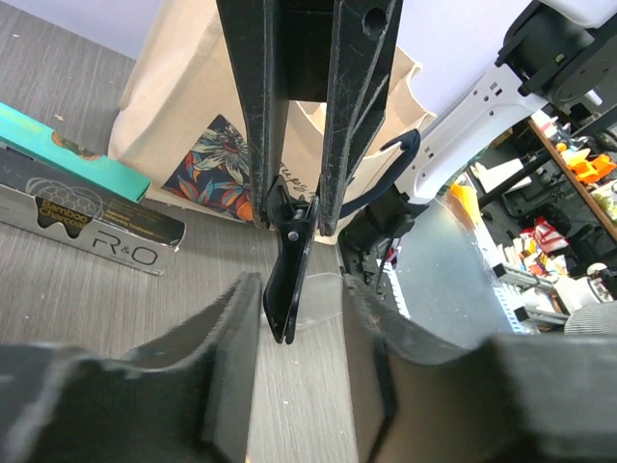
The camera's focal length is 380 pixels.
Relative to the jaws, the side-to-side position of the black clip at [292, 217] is 0.3 cm to the left.
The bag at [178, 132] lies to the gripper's left.
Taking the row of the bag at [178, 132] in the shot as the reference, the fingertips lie below it.
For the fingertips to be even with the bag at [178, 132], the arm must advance 25.2 cm.
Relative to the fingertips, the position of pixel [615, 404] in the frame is lower.
